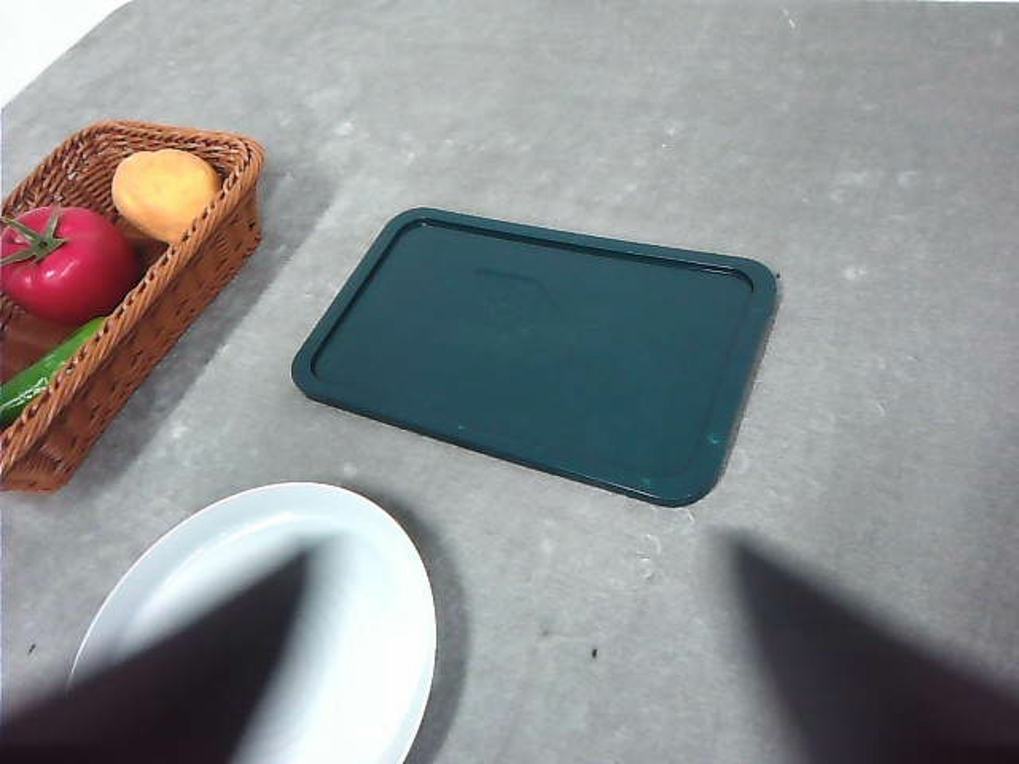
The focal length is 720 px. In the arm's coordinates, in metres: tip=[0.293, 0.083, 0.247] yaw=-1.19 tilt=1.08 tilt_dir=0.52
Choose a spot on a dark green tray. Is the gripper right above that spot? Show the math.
Dark green tray: pixel (534, 350)
Spot straight below the gripper: below the picture
Gap right in the picture ≈ -0.044 m
Gap up in the picture ≈ 0.227 m
Picture right, in the arm's axes = (cos(yaw), sin(yaw)) = (cos(-1.19), sin(-1.19)) = (0.372, -0.928)
Picture up, in the arm's axes = (-sin(yaw), cos(yaw)) = (0.928, 0.372)
Move = gap right × picture right + gap up × picture up = -0.044 × (0.372, -0.928) + 0.227 × (0.928, 0.372) = (0.194, 0.125) m
Target = tip + move = (0.293, 0.083) + (0.194, 0.125) = (0.487, 0.208) m
Distance to move = √(0.194² + 0.125²) = 0.231 m
Lined up (within 0.02 m)? 0.231 ≥ 0.02, so no
